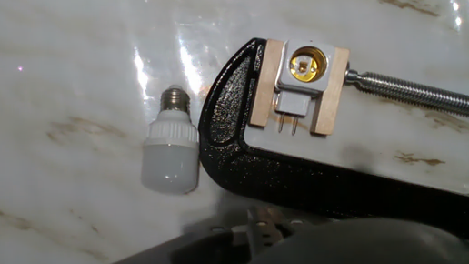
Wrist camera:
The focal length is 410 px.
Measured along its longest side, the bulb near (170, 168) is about 97 millimeters.
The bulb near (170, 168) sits 357 millimeters from the camera.
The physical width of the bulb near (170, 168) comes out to 44 millimeters.
